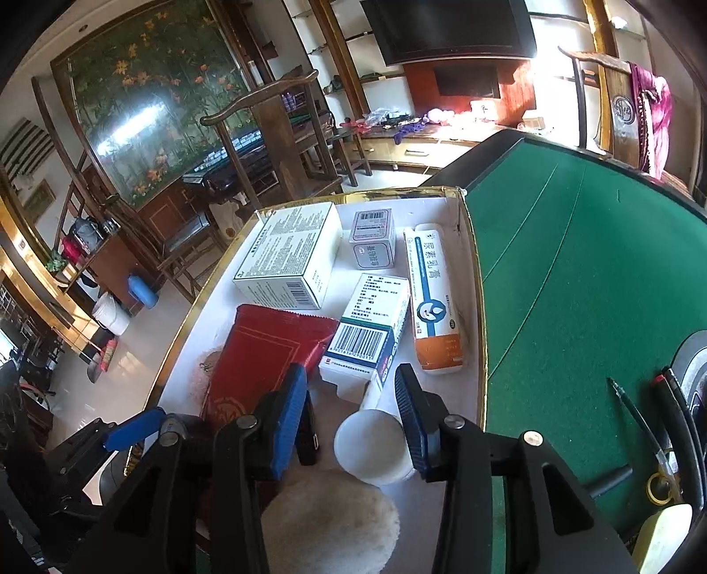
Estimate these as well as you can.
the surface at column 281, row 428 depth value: 8 cm
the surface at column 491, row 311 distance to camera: 19 cm
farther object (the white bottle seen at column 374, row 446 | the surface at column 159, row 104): The surface at column 159, row 104
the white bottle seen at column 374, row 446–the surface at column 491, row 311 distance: 15 cm
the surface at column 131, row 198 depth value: 184 cm
